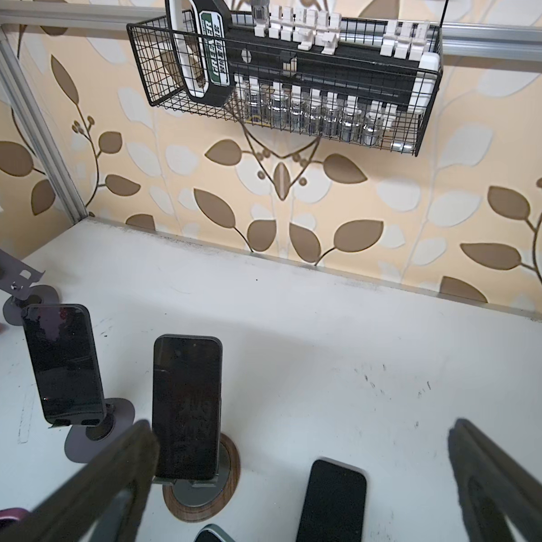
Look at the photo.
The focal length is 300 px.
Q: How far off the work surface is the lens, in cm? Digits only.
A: 43.8
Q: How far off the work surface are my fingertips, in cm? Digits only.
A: 33.9
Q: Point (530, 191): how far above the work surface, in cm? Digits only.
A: 21.9
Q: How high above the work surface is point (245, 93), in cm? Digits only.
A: 34.9
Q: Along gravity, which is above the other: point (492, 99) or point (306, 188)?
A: point (492, 99)
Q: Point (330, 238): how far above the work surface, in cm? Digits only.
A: 6.1
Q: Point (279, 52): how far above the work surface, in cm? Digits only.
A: 39.4
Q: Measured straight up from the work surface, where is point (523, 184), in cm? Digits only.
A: 22.8
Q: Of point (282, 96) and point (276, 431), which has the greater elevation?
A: point (282, 96)
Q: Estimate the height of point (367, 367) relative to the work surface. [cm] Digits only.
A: 0.0
